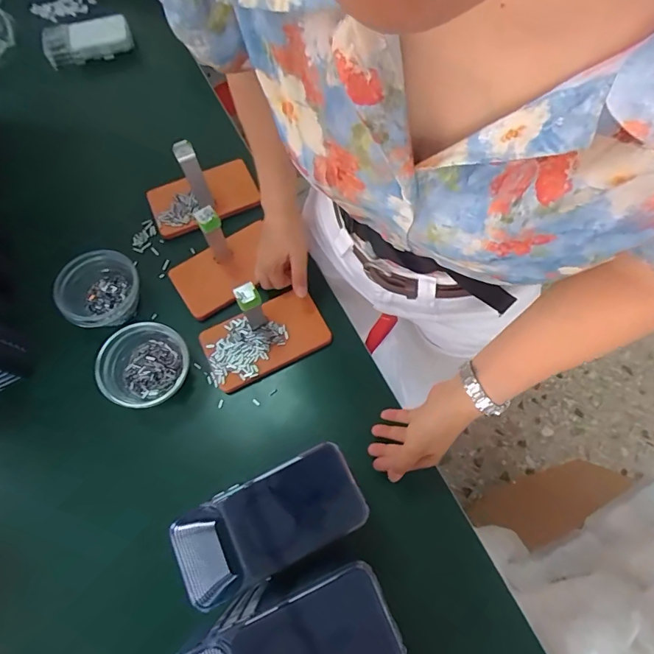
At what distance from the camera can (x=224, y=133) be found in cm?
115.2

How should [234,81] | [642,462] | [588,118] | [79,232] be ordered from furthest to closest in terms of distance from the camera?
[642,462], [79,232], [234,81], [588,118]

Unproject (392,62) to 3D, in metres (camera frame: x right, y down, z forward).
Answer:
(0.030, -0.121, 0.197)

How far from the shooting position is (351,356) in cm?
64.5

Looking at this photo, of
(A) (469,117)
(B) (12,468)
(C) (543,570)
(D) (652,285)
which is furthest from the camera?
(C) (543,570)

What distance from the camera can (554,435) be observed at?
1.223 metres

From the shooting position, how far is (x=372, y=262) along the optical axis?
0.470 m

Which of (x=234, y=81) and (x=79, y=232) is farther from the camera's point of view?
(x=79, y=232)

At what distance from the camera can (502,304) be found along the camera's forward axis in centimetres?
48.5

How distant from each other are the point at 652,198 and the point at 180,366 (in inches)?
20.75

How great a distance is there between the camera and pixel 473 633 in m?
0.455

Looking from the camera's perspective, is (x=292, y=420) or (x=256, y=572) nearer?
(x=256, y=572)

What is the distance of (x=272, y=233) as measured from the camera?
0.582 m

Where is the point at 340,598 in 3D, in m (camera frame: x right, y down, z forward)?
(0.010, 0.206, 0.327)

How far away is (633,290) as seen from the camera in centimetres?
34.4

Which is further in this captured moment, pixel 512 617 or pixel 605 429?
pixel 605 429

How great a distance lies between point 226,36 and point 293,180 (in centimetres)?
28.5

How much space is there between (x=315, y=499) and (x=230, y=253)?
416 millimetres

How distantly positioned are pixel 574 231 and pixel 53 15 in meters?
0.973

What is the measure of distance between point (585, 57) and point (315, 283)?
475 mm

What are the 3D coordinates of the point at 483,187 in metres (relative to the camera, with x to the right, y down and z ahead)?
(0.084, -0.075, 0.230)

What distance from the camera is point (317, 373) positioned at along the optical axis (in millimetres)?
628

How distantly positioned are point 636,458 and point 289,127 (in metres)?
1.362
